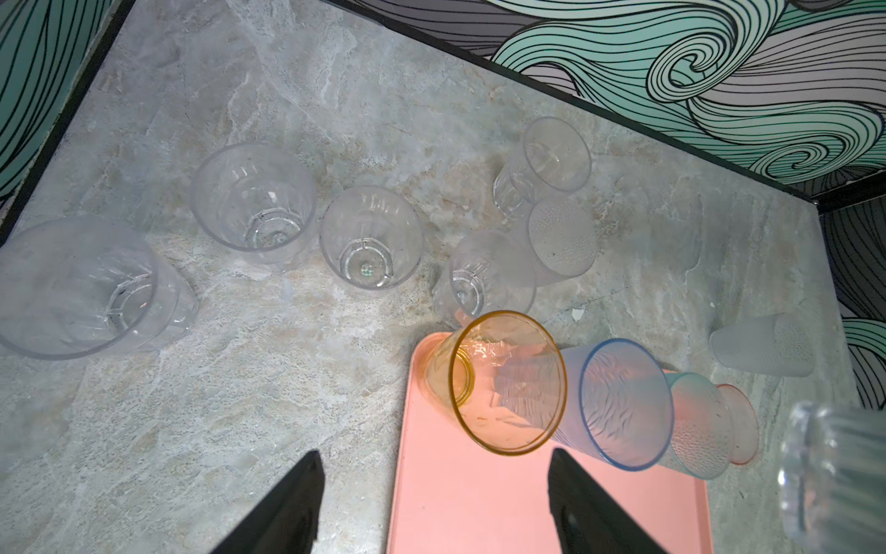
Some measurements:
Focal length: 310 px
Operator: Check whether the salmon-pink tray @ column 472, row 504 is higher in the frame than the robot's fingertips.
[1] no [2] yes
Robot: [1] no
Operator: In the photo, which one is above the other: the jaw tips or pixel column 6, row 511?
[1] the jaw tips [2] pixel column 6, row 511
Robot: [1] the jaw tips
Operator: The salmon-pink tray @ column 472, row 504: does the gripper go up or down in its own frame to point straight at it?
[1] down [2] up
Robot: [1] down
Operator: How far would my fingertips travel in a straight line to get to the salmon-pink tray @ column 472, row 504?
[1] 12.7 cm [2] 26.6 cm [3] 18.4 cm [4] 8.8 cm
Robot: [2] 26.6 cm
